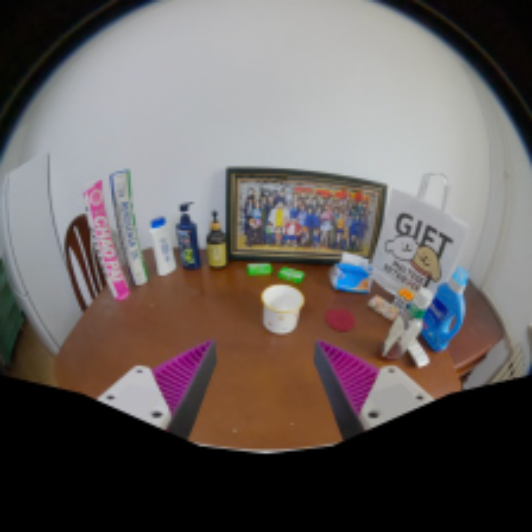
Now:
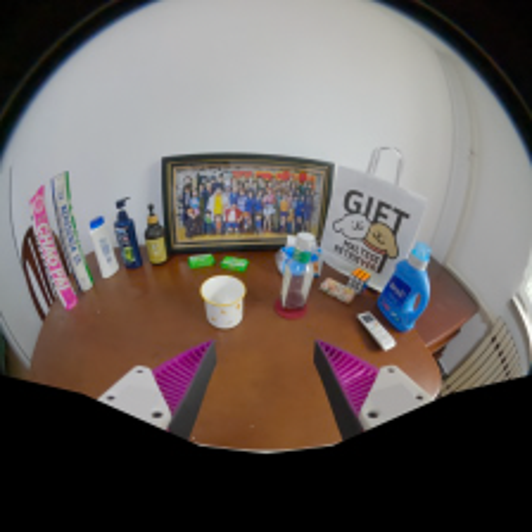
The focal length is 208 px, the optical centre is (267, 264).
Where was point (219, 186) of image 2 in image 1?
[281, 200]
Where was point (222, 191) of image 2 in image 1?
[283, 204]
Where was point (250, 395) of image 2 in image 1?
[296, 396]
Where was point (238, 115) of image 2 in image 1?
[299, 132]
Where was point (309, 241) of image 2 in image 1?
[362, 258]
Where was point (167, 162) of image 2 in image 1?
[231, 173]
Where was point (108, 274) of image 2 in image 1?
[165, 272]
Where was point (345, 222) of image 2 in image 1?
[396, 243]
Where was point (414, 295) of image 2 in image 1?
[450, 317]
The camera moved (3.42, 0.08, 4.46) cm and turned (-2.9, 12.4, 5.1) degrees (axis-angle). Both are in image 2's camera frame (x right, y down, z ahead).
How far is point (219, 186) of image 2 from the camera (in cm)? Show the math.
Match in image 1: (281, 200)
Lens distortion: too large to triangulate
Depth ~ 64.0 cm
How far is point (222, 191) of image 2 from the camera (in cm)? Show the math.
Match in image 1: (283, 204)
Lens distortion: too large to triangulate
Depth ~ 64.8 cm
